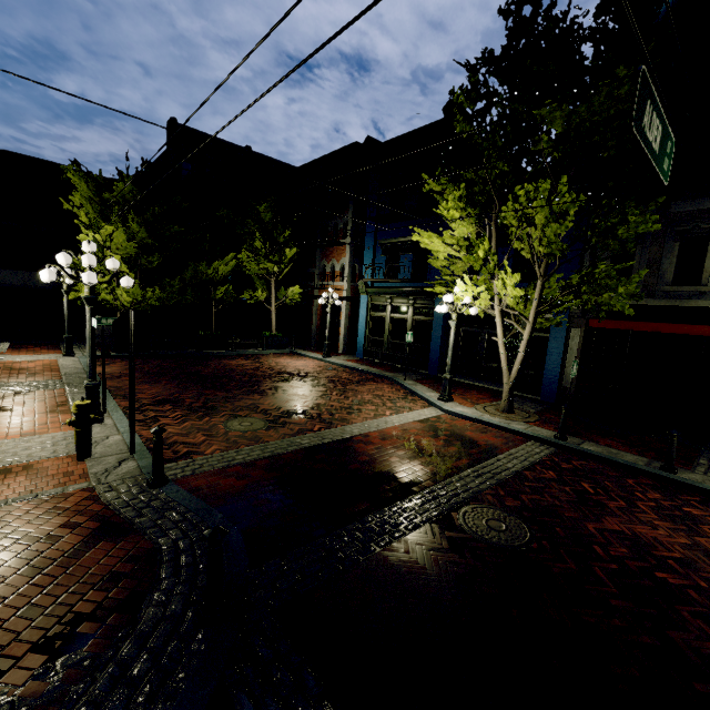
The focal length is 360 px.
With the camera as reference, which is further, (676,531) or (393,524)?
(676,531)

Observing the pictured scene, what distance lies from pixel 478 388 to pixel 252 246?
13419mm

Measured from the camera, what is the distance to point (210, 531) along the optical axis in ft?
10.3

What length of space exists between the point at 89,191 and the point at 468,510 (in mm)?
17541

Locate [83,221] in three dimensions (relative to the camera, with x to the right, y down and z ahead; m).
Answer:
(-11.13, -5.49, 14.57)

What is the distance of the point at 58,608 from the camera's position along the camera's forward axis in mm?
3258

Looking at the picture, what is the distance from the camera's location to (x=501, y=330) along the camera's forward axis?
418 inches

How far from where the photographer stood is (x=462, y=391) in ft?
44.0

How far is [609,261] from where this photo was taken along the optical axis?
454 inches

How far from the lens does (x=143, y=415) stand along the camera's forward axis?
27.9 feet

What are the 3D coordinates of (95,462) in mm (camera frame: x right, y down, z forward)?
(-4216, 1742, 5777)

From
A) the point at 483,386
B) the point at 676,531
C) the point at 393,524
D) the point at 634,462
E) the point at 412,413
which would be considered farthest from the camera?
the point at 483,386

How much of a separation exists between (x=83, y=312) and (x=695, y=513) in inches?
1042

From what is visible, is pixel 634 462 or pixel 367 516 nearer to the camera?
pixel 367 516

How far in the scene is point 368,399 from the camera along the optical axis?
11.6 m

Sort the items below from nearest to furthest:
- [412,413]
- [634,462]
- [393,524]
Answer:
[393,524]
[634,462]
[412,413]

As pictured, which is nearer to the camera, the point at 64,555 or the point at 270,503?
the point at 64,555

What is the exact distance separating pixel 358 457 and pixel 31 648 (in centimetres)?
497

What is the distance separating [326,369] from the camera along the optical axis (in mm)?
16266

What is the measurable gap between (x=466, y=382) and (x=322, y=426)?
335 inches

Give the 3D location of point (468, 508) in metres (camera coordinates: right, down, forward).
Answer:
(1.76, 2.37, 5.48)

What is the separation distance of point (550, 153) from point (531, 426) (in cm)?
706

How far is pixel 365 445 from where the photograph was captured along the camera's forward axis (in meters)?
7.69
